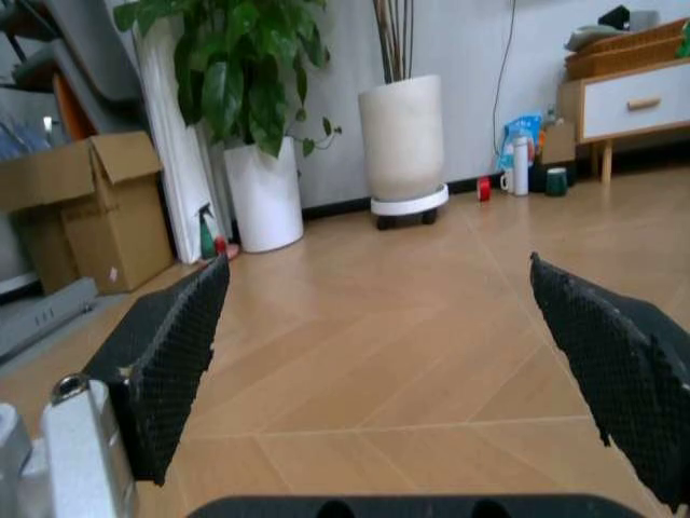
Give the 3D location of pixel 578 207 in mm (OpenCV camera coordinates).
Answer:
(1000, -172, 1464)

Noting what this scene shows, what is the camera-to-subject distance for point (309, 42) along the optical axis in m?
1.690

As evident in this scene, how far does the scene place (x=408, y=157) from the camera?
1594mm

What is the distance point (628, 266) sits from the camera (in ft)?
3.203

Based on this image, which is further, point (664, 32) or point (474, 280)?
point (664, 32)

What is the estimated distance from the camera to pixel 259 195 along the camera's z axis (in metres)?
1.767

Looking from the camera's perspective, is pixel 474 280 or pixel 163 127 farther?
pixel 163 127

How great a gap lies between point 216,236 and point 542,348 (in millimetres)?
1623

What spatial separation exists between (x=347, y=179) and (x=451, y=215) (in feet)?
2.367

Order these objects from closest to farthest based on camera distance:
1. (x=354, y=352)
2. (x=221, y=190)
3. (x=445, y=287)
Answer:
(x=354, y=352)
(x=445, y=287)
(x=221, y=190)

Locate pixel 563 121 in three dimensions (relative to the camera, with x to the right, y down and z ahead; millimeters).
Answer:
(1080, -513, 1688)

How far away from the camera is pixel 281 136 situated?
1.653 m

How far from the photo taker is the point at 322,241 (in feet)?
5.923

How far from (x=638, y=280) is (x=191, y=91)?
5.702ft

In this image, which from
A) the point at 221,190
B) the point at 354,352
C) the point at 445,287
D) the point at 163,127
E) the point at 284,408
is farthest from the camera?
the point at 221,190

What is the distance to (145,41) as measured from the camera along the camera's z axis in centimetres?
168.4

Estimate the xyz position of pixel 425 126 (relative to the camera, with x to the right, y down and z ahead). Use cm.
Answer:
(37.8, -45.7, 157.6)

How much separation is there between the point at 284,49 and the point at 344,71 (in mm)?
640

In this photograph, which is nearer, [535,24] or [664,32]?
[664,32]

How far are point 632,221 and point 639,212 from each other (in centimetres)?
11.1

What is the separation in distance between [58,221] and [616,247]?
2232mm

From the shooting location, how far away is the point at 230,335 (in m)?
1.090

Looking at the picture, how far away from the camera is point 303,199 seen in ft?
7.489
